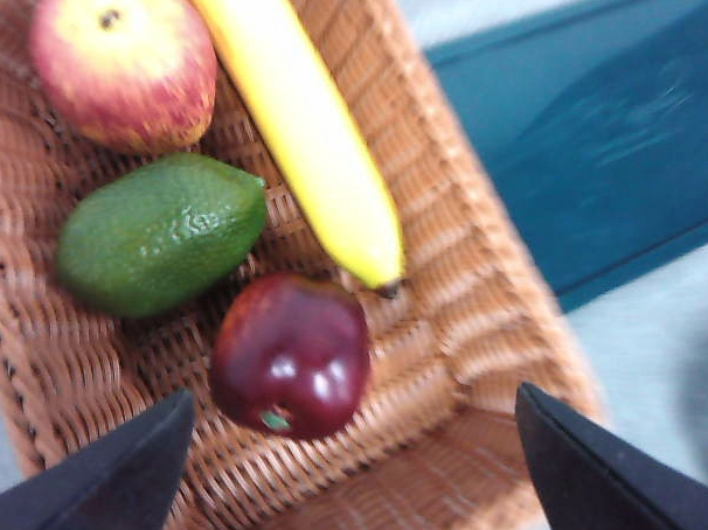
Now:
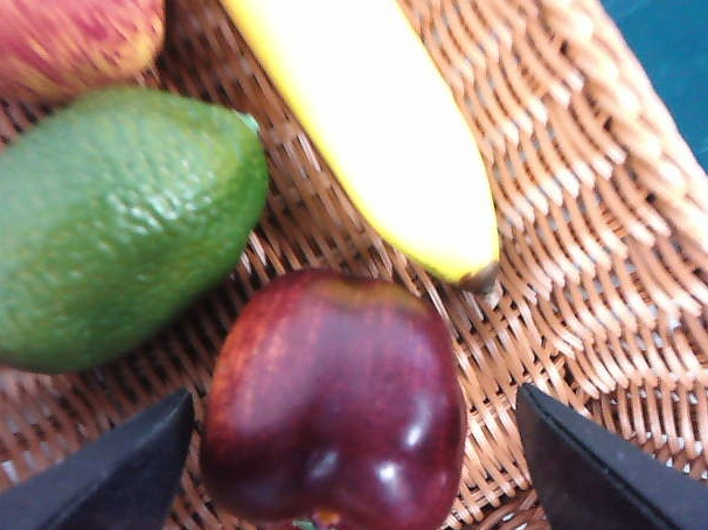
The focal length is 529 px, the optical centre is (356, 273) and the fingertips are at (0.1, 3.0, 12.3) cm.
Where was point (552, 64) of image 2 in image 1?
[435, 170]
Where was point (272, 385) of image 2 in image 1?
[262, 326]
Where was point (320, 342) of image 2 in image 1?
[290, 304]
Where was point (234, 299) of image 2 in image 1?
[231, 292]
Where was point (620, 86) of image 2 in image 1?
[468, 187]
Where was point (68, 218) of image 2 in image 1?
[158, 218]
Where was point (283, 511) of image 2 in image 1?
[257, 399]
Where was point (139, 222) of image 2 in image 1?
[196, 226]
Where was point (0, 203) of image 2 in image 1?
[122, 206]
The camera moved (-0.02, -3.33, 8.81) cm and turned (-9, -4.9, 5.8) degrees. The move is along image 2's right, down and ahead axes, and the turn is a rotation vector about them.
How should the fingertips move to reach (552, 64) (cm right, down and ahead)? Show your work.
Same point in image 1: (435, 170)
Lens distortion: small
With the camera's turn undone = (435, 170) rotated by (9, 4.9, -5.8) degrees = (471, 67)
Shift in x = 471 - 552 = -81 px
Pixels from centre = 471 - 356 = 115 px
Depth = (focal length * move right - pixels from centre * move ahead) / shift = (529 * (-0.02) - 115 * 8.81) / (-81) = (-10.58 - 1013.15) / (-81) = -1023.73 / (-81) = 12.6 cm
Right of the camera = (x - centre x) * depth / focal length = (552 - 356) * 12.6 / 529 = 4.7 cm
Down from the camera = (y - centre y) * depth / focal length = (64 - 273) * 12.6 / 529 = -5.0 cm
From the fingertips = (right, down, depth) - fingertips = (4.7, -5.0, 12.6) - (0.1, 3.0, 12.3) = (4.6, -8.0, 0.3) cm
Between the fingers? no
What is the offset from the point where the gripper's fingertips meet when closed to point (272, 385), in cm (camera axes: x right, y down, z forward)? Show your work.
Same point in image 1: (262, 326)
Lens distortion: small
With the camera's turn undone = (262, 326) rotated by (9, 4.9, -5.8) degrees = (310, 249)
Shift in y = 249 - 385 = -136 px
Pixels from centre = 249 - 273 = -24 px
Depth = (focal length * move down - pixels from centre * move ahead) / shift = (529 * (-3.33) - (-24) * 8.81) / (-136) = (-1761.57 - (-211.44)) / (-136) = -1550.13 / (-136) = 11.4 cm
Right of the camera = (x - centre x) * depth / focal length = (272 - 356) * 11.4 / 529 = -1.8 cm
Down from the camera = (y - centre y) * depth / focal length = (385 - 273) * 11.4 / 529 = 2.4 cm
From the fingertips = (right, down, depth) - fingertips = (-1.8, 2.4, 11.4) - (0.1, 3.0, 12.3) = (-1.9, -0.6, -0.9) cm
Between the fingers? yes
